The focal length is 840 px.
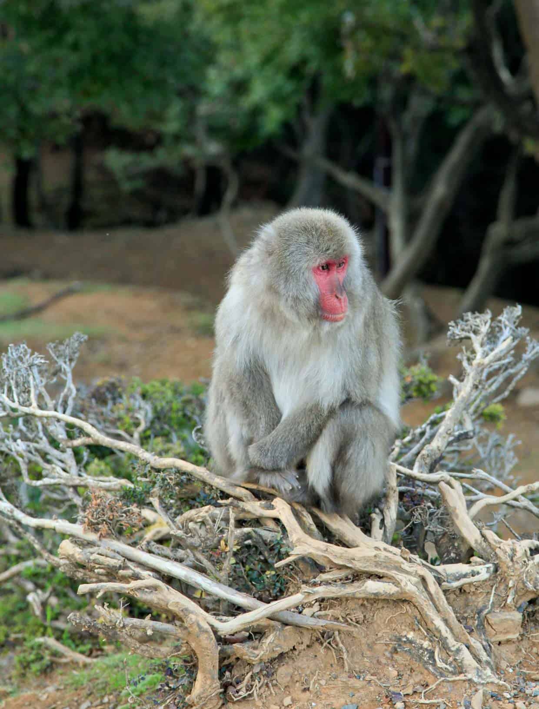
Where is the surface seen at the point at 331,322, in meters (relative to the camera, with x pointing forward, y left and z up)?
(3.91, -0.29, 0.15)

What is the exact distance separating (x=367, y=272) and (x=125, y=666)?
239cm

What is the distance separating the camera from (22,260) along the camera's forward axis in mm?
17406

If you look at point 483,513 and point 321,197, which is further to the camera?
point 321,197

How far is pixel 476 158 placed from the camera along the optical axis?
17.2m

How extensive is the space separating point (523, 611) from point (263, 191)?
17.7m

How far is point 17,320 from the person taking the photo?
1115cm

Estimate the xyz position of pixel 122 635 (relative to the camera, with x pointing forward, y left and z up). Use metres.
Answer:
(3.55, 0.62, -1.19)

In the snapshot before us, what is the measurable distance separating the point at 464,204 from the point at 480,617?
1517 cm

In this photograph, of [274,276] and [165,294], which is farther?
[165,294]

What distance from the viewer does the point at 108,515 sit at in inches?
151

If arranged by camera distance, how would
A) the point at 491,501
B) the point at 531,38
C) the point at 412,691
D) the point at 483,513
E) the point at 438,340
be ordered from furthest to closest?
1. the point at 438,340
2. the point at 531,38
3. the point at 483,513
4. the point at 491,501
5. the point at 412,691

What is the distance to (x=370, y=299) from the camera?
4168mm

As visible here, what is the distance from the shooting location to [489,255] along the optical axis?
1144 centimetres

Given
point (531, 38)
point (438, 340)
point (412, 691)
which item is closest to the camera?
point (412, 691)

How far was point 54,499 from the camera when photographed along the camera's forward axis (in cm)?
547

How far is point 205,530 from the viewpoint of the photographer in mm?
3988

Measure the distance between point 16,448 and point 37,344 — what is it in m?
5.55

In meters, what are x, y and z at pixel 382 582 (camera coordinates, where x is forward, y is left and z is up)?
(3.59, -0.48, -0.98)

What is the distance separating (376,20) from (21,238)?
11451mm

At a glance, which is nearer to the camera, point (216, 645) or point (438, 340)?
point (216, 645)

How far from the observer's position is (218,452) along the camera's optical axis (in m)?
4.45

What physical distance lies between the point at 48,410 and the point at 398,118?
10.2 m
